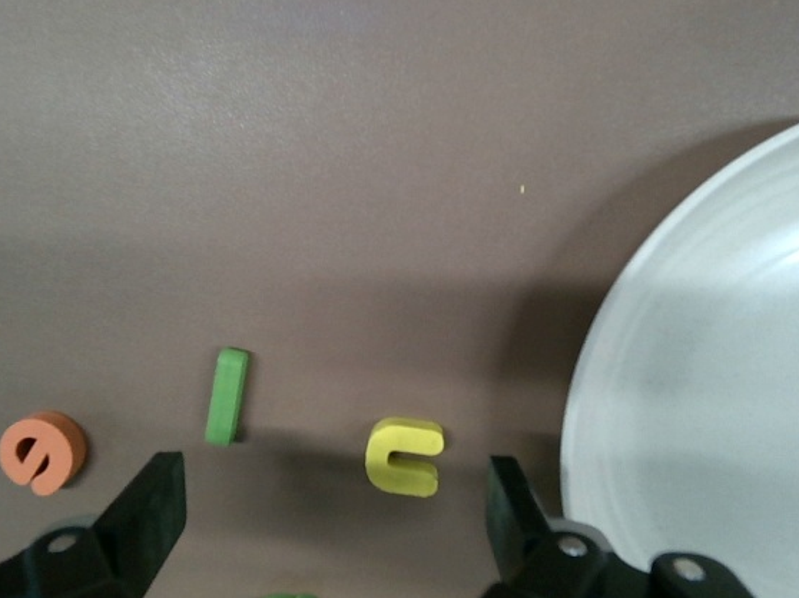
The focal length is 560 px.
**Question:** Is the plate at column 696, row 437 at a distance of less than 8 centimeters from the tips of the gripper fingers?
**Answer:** No.

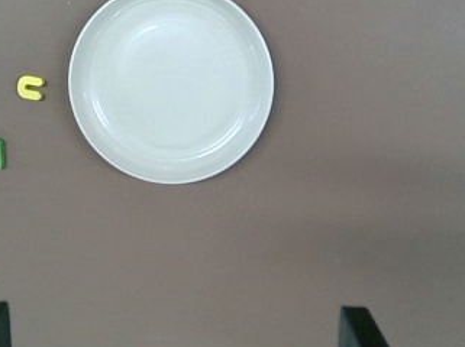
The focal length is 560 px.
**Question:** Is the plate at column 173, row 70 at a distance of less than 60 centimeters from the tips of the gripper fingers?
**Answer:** Yes.

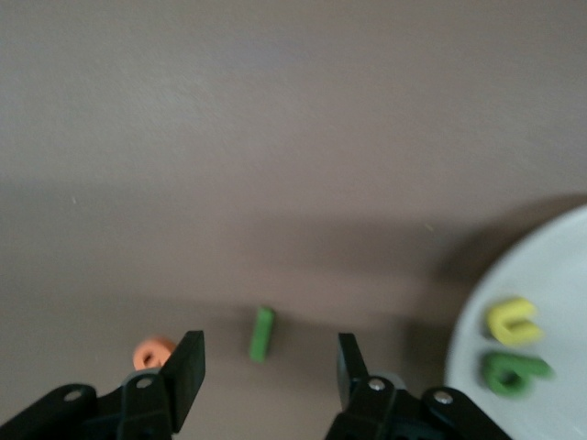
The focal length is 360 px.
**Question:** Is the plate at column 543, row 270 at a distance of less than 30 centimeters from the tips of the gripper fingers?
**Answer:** Yes.

